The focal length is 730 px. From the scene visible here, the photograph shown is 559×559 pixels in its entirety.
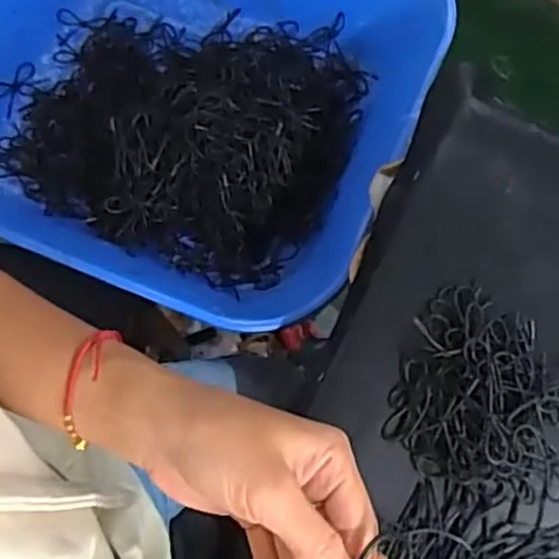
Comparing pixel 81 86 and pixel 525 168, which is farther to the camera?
pixel 81 86

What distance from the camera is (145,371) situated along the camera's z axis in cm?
32.0

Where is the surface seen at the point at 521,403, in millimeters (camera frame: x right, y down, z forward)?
(191, 97, 574)

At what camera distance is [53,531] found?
326mm

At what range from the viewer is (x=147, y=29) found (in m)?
1.038

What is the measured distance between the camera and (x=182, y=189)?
2.875ft

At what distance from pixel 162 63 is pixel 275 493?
2.711 ft

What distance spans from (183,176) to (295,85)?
0.202 m

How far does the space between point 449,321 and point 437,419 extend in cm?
8.4

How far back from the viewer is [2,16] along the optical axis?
3.162ft

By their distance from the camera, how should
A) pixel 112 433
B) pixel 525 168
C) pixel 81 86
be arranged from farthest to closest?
1. pixel 81 86
2. pixel 525 168
3. pixel 112 433

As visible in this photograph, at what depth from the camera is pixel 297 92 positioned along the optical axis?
3.062ft

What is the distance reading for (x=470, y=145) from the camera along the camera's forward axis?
69.4cm

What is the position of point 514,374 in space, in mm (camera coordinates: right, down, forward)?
(190, 76, 585)

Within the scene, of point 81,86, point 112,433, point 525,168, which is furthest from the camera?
point 81,86

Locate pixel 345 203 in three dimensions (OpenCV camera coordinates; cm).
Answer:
(8.3, -9.5, 90.2)

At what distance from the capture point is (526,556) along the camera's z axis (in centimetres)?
57.0

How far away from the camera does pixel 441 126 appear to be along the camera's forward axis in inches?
28.34

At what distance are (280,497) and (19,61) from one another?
88.5 cm

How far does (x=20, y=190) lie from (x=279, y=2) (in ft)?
1.400

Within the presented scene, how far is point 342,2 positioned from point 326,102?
144mm
